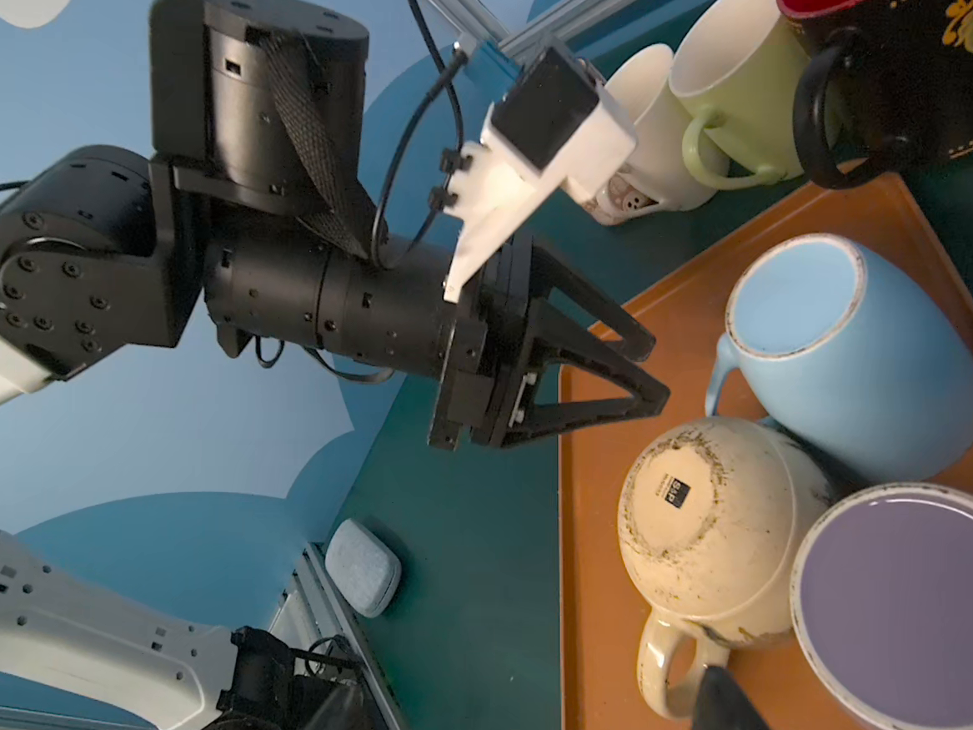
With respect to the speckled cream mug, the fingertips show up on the left side of the frame.
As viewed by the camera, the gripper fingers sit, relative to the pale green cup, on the left.
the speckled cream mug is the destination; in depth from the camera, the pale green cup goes closer
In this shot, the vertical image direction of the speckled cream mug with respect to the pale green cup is down.
